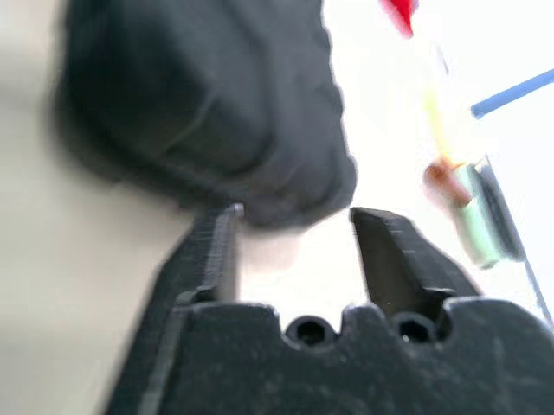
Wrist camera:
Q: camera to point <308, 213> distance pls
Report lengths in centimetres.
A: 19 centimetres
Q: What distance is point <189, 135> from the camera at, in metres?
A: 0.13 metres
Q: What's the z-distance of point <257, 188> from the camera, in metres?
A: 0.15 metres
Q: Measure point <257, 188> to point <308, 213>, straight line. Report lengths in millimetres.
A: 49 millimetres
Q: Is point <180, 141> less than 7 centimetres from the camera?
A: Nope
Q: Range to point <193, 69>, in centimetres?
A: 12 centimetres
